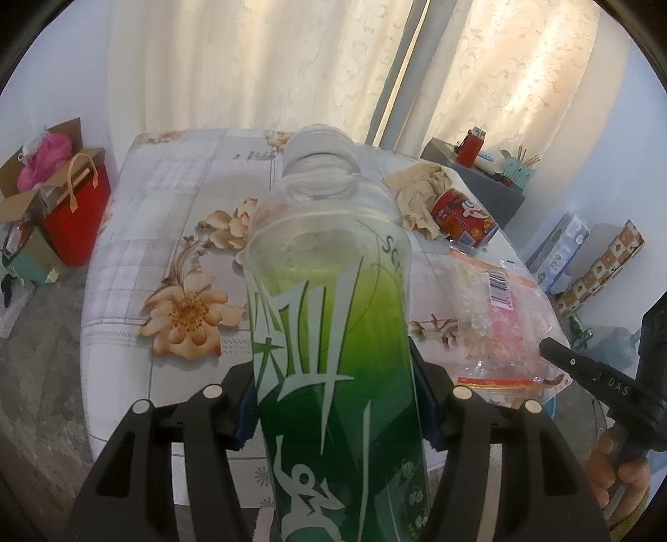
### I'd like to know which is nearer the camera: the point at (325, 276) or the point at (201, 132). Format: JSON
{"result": "point at (325, 276)"}

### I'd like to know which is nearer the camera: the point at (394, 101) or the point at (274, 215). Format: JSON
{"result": "point at (274, 215)"}

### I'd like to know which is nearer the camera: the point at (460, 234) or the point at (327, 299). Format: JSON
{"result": "point at (327, 299)"}

